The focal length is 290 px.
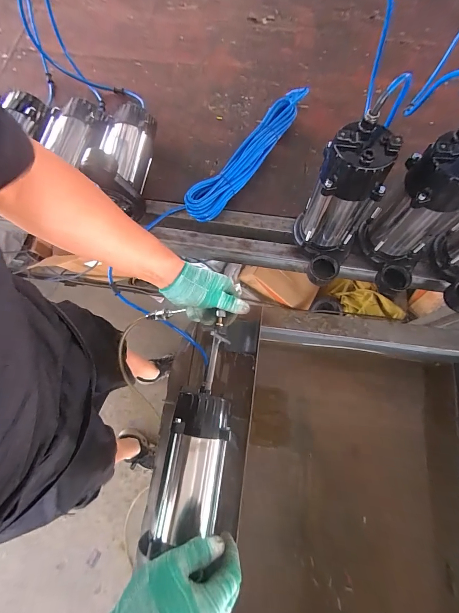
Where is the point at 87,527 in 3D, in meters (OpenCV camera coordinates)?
(-0.543, 0.847, 1.120)

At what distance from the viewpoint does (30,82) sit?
2.656 feet

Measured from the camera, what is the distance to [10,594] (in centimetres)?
105.3

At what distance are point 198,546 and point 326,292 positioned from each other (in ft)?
3.656

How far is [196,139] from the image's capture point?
27.16 inches

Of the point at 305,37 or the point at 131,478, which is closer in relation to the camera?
the point at 305,37

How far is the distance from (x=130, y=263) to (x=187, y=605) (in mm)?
391

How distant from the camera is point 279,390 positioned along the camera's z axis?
0.704 meters

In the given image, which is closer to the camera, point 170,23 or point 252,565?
point 252,565

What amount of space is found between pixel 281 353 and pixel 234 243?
289 millimetres

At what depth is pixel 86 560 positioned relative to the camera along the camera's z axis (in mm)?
1081

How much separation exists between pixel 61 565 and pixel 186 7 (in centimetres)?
190.2

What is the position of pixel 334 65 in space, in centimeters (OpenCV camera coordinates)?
(27.6, -62.9, 76.4)

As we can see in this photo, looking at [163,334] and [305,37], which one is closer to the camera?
[305,37]

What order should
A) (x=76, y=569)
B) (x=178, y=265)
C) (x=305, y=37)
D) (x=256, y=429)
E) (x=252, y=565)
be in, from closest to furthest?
(x=178, y=265), (x=252, y=565), (x=256, y=429), (x=305, y=37), (x=76, y=569)

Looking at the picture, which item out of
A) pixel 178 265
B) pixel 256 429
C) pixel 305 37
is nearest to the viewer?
pixel 178 265

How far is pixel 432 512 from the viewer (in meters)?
0.618

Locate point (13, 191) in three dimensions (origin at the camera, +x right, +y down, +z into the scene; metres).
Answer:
(-0.239, -0.127, 0.323)

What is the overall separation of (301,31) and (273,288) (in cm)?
79.6

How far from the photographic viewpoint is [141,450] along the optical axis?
3.641 feet

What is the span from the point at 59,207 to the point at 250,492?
24.33 inches

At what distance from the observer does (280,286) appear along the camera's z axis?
48.00 inches

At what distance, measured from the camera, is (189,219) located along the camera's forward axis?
629mm
